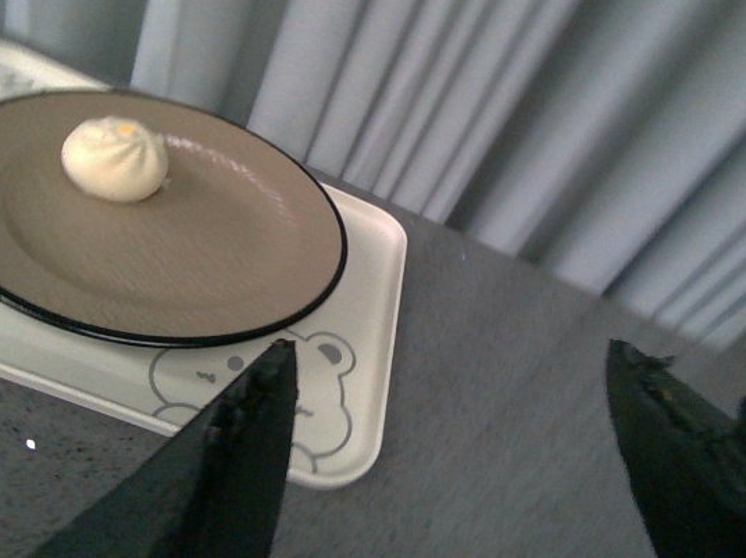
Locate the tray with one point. (370, 310)
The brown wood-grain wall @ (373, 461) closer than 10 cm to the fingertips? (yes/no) I can't spot any brown wood-grain wall.
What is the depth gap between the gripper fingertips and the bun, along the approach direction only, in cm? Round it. 22 cm forward.
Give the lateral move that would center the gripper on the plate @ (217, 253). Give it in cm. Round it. 12 cm to the left, more or less.
